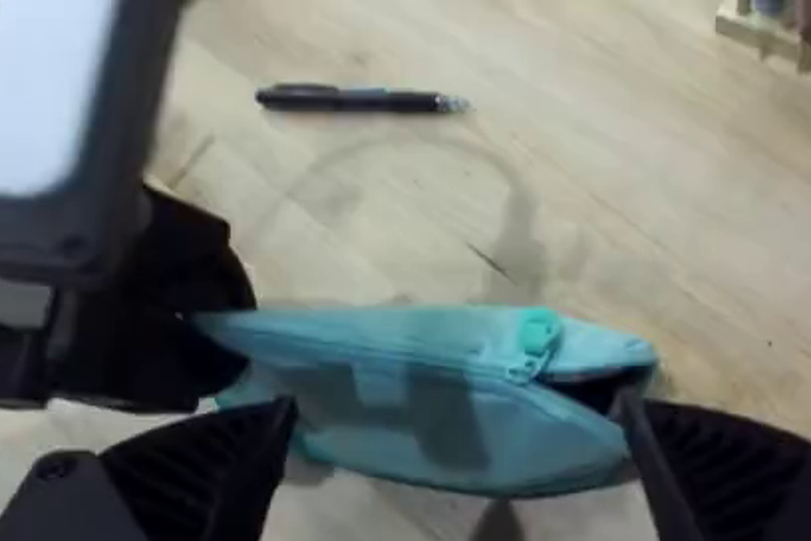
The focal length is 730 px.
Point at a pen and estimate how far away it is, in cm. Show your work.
Pixel: (293, 98)
Edges: (257, 96), (464, 100)
Apparent size = sqrt((464 - 257)^2 + (100 - 96)^2) = 207 px
Actual size ≈ 13.9 cm
Distance = focal length * actual size / apparent size = 730 * 13.9 / 207 = 49.0 cm
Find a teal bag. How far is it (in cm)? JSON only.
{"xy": [456, 396], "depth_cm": 29.4}
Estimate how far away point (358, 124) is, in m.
0.464
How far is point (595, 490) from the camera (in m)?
0.360
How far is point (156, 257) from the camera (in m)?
0.292
